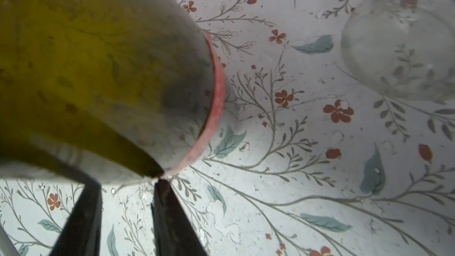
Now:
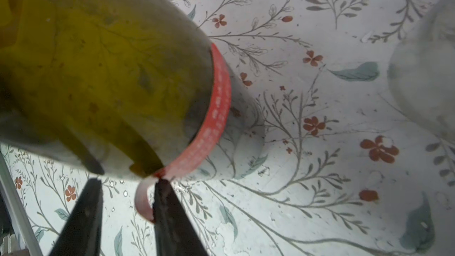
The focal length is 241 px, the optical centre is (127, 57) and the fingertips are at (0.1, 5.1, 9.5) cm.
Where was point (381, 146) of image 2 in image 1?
[340, 109]
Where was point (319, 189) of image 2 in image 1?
[293, 155]
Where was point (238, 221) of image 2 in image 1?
[226, 197]
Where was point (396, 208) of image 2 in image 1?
[355, 160]
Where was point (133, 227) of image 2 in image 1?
[125, 223]
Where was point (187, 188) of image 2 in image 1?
[175, 174]
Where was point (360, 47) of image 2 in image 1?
[316, 22]
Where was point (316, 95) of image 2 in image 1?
[283, 70]
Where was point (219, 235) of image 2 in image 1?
[209, 213]
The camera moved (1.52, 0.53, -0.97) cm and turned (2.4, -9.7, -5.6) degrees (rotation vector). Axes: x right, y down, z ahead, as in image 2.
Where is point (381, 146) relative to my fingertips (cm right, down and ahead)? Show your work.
Match in image 1: (340, 109)
Lens distortion: small
Without the rotation = (340, 109) rotated by (-2.4, 9.7, 5.6) degrees = (422, 158)
Shift in x = 422 - 381 = 41 px
Pixels from centre = 422 - 127 = 295 px
Depth = (focal length · move right - pixels from centre · move ahead) / shift = (241 · 1.52 - 295 · (-0.97)) / 41 = (366.32 - (-286.15)) / 41 = 652.47 / 41 = 15.9 cm
Right of the camera ≈ 16.9 cm
Down from the camera ≈ 5.6 cm
Offset = (right, down, depth) - fingertips = (16.9, 5.6, 15.9) - (0.1, 5.1, 9.5) = (16.8, 0.5, 6.4) cm
Between the fingers? no
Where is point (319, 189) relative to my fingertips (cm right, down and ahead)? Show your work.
Match in image 1: (293, 155)
Lens distortion: small
Without the rotation = (293, 155) rotated by (-2.4, 9.7, 5.6) degrees = (353, 203)
Shift in x = 353 - 319 = 34 px
Pixels from centre = 353 - 127 = 226 px
Depth = (focal length · move right - pixels from centre · move ahead) / shift = (241 · 1.52 - 226 · (-0.97)) / 34 = (366.32 - (-219.22)) / 34 = 585.54 / 34 = 17.2 cm
Right of the camera ≈ 13.8 cm
Down from the camera ≈ 8.9 cm
Offset = (right, down, depth) - fingertips = (13.8, 8.9, 17.2) - (0.1, 5.1, 9.5) = (13.7, 3.8, 7.7) cm
Between the fingers? no
